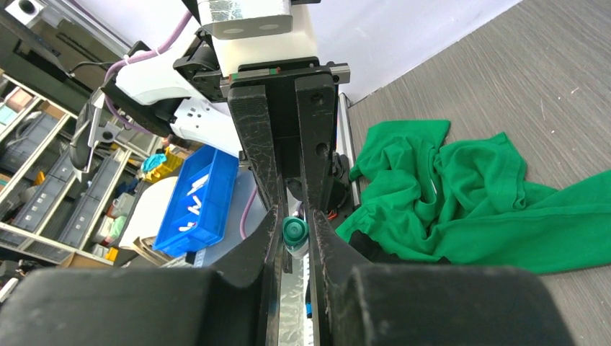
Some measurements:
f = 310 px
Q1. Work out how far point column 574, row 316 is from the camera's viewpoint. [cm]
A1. Its depth is about 29.8 cm.

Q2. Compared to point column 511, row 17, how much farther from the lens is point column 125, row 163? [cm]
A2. Around 354.5 cm, I think.

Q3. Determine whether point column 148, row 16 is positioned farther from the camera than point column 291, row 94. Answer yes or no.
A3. Yes

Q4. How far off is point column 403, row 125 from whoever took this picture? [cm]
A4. I'd say 56.3 cm.

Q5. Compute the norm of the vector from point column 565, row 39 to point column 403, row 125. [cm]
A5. 25.7 cm or so.

